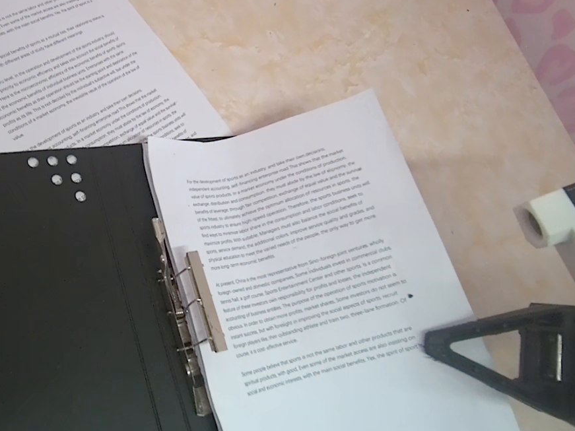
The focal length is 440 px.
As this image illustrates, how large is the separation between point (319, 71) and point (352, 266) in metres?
0.224

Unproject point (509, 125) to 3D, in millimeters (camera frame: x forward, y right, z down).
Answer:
(697, 264, -105)

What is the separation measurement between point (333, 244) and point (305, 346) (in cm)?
8.6

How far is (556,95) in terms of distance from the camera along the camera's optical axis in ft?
2.762

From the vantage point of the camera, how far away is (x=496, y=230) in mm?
582

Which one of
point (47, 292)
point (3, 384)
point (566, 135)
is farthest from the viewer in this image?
point (566, 135)

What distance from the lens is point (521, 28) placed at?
86.8 cm

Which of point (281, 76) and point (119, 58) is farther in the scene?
point (281, 76)

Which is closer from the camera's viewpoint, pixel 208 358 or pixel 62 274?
pixel 62 274

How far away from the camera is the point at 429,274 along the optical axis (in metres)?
0.424

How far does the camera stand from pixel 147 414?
10.64 inches

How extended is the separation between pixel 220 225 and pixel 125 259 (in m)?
0.086

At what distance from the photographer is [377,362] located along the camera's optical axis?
0.389 m

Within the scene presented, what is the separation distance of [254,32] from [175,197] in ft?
0.758

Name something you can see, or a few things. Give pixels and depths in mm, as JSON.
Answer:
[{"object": "metal clip", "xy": [206, 303], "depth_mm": 301}]

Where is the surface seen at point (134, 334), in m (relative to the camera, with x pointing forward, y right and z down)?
(0.286, -0.103, 0.076)

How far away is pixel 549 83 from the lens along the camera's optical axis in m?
0.845

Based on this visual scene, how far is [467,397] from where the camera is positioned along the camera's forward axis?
1.369 feet
